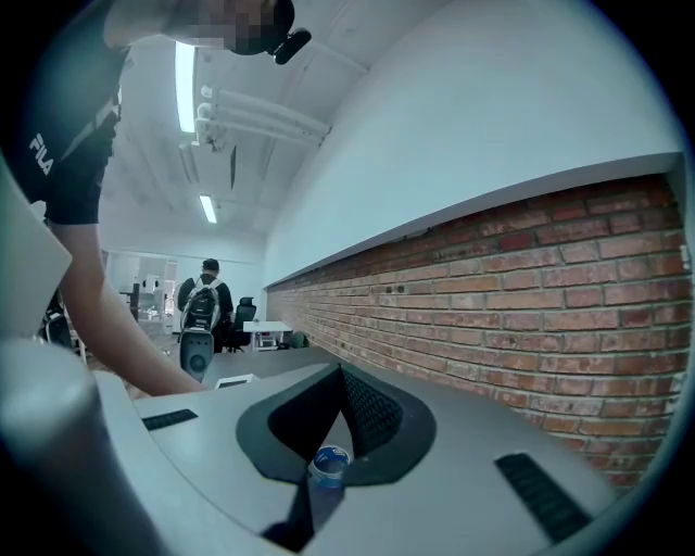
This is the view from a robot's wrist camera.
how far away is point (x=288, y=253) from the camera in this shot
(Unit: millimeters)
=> 1914 mm
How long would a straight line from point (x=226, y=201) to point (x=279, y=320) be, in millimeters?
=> 2583 mm
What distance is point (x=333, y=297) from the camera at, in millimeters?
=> 1198 mm
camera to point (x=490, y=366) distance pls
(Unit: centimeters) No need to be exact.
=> 38 cm
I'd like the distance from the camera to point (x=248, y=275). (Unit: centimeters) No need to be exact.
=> 386 cm
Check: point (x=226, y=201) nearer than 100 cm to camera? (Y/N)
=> N
